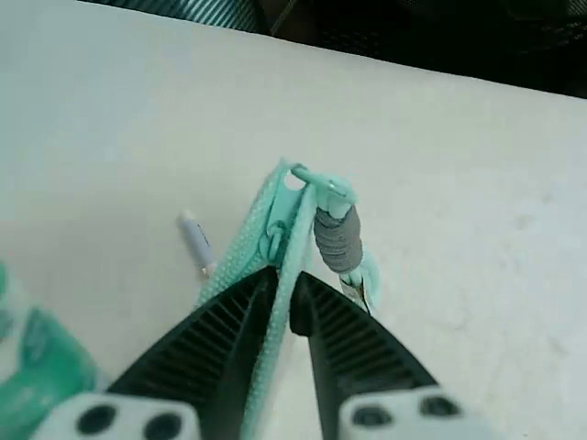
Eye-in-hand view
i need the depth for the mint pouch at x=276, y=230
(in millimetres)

149

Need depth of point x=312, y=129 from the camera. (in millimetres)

388

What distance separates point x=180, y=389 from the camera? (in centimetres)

8.5

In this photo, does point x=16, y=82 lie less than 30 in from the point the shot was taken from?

Yes

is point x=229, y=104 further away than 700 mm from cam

No

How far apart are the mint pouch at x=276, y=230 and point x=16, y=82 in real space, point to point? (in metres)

0.444

